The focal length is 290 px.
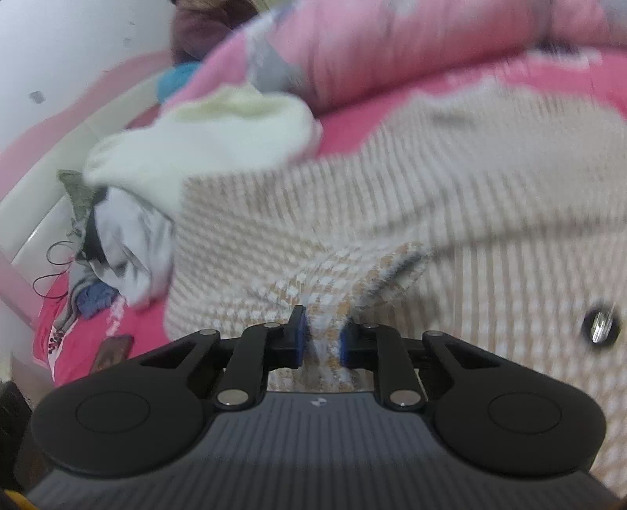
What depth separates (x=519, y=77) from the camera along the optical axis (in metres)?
0.374

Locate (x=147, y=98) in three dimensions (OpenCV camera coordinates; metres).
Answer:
(-0.876, -0.764, 1.219)

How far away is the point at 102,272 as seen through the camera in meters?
0.447

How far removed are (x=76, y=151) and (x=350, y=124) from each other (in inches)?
46.67

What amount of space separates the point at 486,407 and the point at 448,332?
133 mm

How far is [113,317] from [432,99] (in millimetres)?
636

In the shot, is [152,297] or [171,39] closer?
[152,297]

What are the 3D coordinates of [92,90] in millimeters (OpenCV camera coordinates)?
(-1084, -749, 972)

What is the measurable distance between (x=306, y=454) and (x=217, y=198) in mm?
319

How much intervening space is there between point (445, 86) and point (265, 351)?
56.2cm

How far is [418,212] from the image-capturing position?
22.2 cm

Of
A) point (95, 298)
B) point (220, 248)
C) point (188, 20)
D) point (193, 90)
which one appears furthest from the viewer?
point (188, 20)

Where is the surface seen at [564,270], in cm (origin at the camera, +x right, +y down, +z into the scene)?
(17.1, 1.8, 14.6)

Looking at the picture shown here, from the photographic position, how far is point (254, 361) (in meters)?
0.071

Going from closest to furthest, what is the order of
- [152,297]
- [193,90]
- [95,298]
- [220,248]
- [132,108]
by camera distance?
1. [220,248]
2. [152,297]
3. [95,298]
4. [193,90]
5. [132,108]

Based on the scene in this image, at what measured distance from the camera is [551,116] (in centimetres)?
23.5

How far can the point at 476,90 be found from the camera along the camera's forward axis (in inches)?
13.40

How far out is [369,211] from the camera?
0.267 m

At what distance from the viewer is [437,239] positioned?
201 mm

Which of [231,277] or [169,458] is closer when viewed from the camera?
[169,458]

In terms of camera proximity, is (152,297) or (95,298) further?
(95,298)

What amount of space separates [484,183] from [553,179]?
0.203 feet

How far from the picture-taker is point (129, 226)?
373 millimetres
